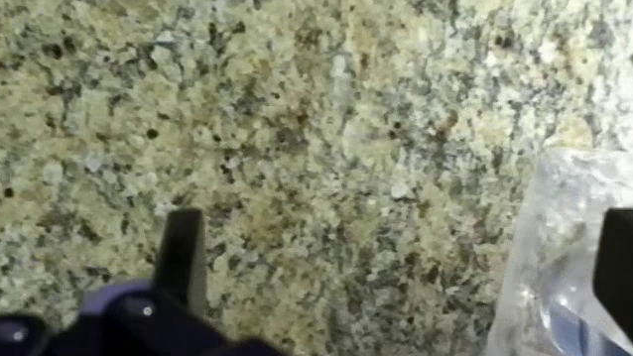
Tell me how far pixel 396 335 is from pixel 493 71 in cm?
15.3

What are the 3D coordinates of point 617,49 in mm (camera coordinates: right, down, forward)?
(160, -69, 400)

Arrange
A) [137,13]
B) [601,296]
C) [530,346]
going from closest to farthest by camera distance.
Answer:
[601,296], [137,13], [530,346]

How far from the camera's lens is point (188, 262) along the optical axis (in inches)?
5.17

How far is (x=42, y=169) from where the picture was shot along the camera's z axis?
1.137ft

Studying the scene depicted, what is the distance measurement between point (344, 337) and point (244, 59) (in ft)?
0.530

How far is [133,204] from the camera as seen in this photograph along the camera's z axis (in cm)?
36.0

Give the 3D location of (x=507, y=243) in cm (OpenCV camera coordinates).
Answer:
(10.5, 3.6, 41.2)

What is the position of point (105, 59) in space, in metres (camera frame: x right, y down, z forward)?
(-0.101, -0.057, 0.342)

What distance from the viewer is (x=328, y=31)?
363 millimetres

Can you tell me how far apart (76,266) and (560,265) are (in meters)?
0.262

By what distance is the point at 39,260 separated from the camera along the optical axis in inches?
14.01

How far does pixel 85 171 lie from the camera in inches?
13.84

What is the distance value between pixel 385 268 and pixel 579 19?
0.167 m

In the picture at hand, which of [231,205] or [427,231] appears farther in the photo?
[427,231]

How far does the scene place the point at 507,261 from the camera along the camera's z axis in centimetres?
41.4

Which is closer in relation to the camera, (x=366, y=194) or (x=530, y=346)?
(x=366, y=194)

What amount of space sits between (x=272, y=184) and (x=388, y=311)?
99 millimetres

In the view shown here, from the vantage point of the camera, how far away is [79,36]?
0.337 m

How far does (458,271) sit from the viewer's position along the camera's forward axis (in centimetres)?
40.9

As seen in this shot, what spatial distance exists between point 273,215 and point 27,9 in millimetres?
156

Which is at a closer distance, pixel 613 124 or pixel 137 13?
pixel 137 13

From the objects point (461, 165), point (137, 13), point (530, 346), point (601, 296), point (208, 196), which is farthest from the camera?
point (530, 346)
